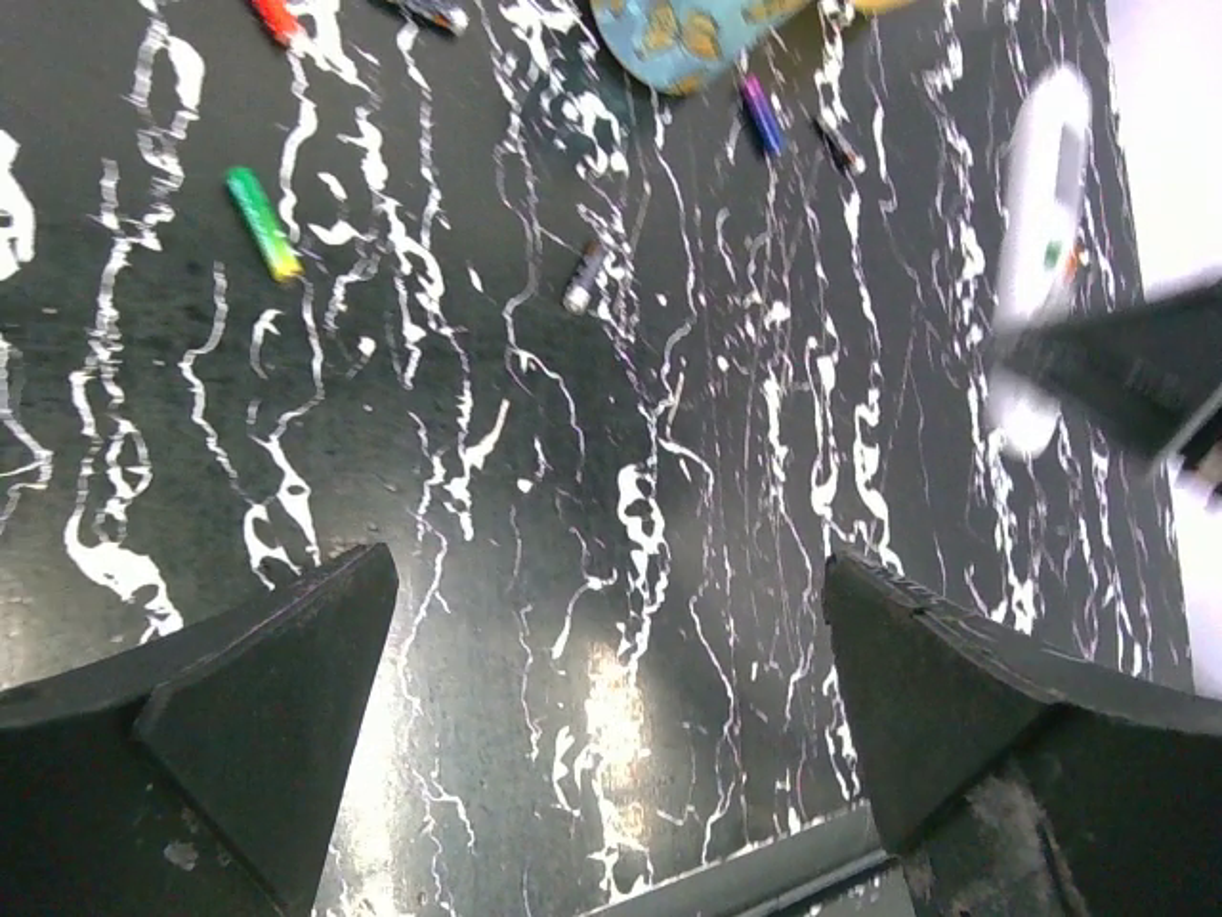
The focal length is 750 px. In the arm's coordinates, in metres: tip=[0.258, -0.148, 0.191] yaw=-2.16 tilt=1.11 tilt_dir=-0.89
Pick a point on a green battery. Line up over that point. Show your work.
Green battery: at (243, 186)
Where the gripper would land: (378, 569)
Offset right in the image ≈ -0.064 m
Offset up in the image ≈ 0.142 m
Image right, in the arm's axes = (cos(yaw), sin(yaw)) = (cos(-2.16), sin(-2.16)) = (-0.556, -0.831)
Image up, in the arm's axes = (-sin(yaw), cos(yaw)) = (0.831, -0.556)
Move = offset right · image right + offset up · image up = -0.064 · (-0.556, -0.831) + 0.142 · (0.831, -0.556) = (0.154, -0.026) m
Goal = tip + move = (0.258, -0.148) + (0.154, -0.026) = (0.412, -0.174) m
Length of the move = √(0.154² + (-0.026)²) = 0.156 m
Lined up before moving (within 0.02 m)? 0.156 ≥ 0.02, so no
